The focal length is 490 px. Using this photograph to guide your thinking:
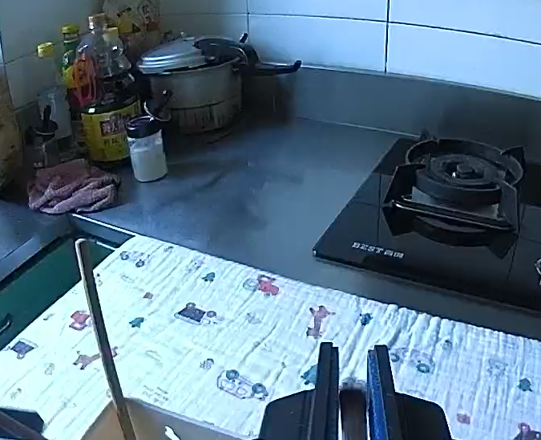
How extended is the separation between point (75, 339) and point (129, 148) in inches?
16.68

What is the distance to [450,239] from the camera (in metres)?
0.656

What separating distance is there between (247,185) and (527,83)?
560 millimetres

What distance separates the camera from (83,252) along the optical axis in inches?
10.16

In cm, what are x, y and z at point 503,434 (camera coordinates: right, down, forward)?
(19.9, 18.9, 36.8)

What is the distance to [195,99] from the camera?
97.4 centimetres

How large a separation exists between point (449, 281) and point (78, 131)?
2.484 feet

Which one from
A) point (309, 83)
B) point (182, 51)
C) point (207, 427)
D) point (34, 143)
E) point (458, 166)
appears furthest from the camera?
point (309, 83)

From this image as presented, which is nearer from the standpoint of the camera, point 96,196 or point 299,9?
point 96,196

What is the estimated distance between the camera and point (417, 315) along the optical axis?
1.685 ft

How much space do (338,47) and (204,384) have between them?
76.9 centimetres

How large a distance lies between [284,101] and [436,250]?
57.4 centimetres

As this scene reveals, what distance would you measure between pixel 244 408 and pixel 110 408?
0.185 metres

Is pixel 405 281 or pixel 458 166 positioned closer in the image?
pixel 405 281

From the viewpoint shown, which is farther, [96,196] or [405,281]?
[96,196]

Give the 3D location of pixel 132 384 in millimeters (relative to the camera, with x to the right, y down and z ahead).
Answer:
(-143, 162, 466)

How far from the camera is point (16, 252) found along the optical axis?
0.730 m

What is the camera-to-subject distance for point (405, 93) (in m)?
0.940

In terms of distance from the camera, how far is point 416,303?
0.556m

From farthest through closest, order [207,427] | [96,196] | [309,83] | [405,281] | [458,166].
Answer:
[309,83], [96,196], [458,166], [405,281], [207,427]

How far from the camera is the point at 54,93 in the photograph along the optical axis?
0.904 metres

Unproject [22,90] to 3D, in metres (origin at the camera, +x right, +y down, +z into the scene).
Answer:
(-0.537, -0.273, 0.935)

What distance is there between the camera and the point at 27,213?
814 millimetres
